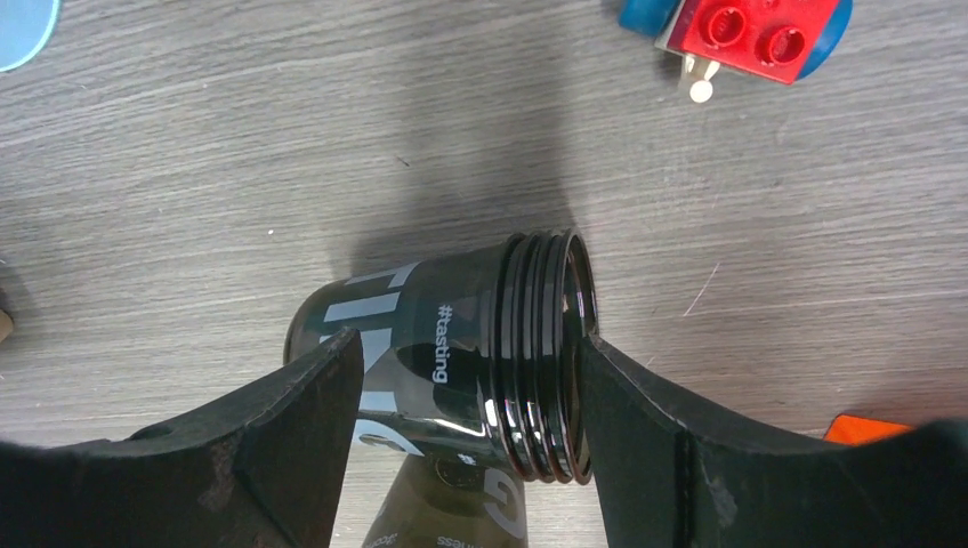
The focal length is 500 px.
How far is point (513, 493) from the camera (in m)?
0.232
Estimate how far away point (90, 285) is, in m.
0.252
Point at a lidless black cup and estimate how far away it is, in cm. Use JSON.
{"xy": [472, 320], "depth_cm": 14.6}
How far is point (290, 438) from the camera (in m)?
0.090
